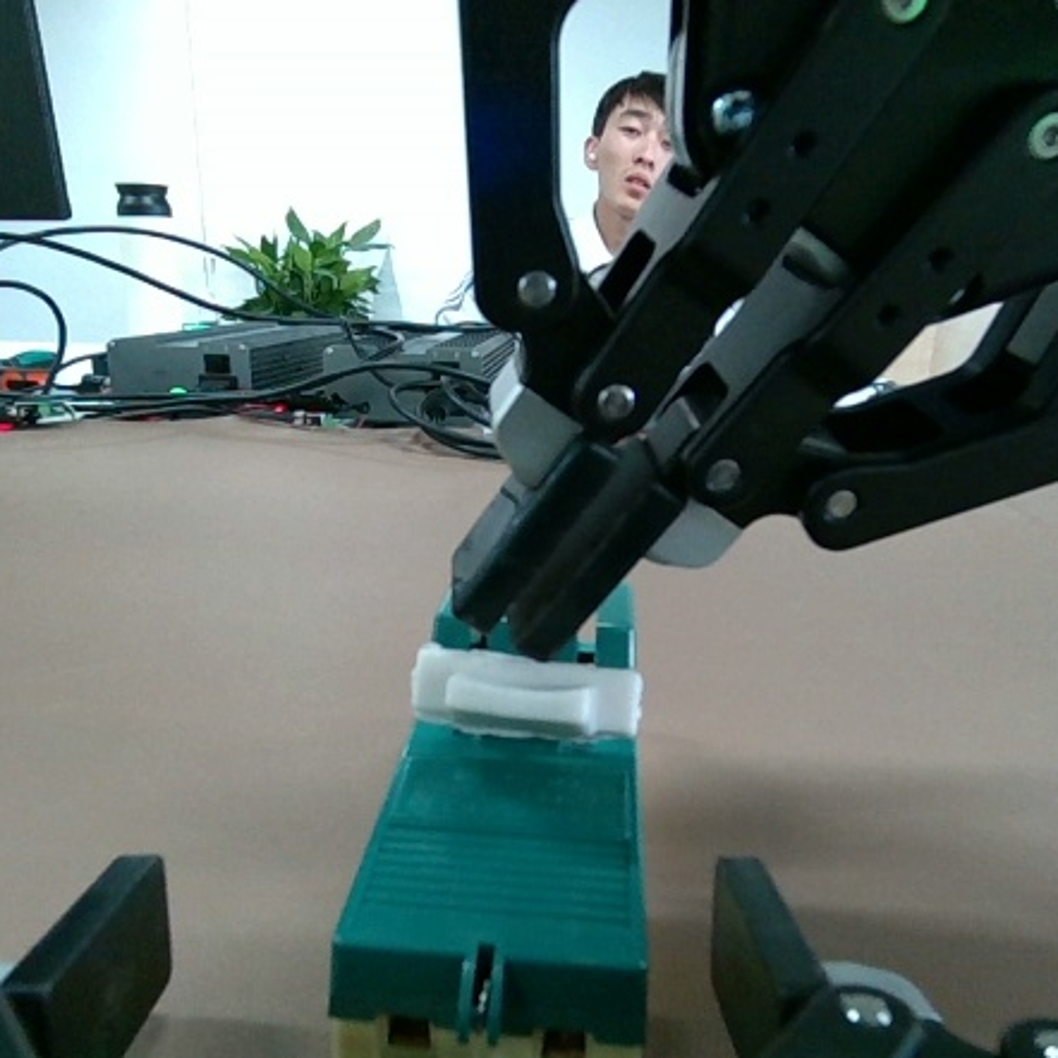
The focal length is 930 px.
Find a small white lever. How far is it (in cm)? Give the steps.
Location: (525, 695)
Endpoints: (413, 682), (639, 712)
Apparent size = sqrt((639 - 413)^2 + (712 - 682)^2) = 228 px
Actual size: about 4.2 cm
Distance from the camera = focal length * actual size / apparent size = 930 * 4.2 / 228 = 17.1 cm
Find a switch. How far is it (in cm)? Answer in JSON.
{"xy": [503, 860], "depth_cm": 14.3}
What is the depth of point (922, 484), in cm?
14.6
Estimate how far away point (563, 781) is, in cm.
16.4
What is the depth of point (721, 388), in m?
0.143
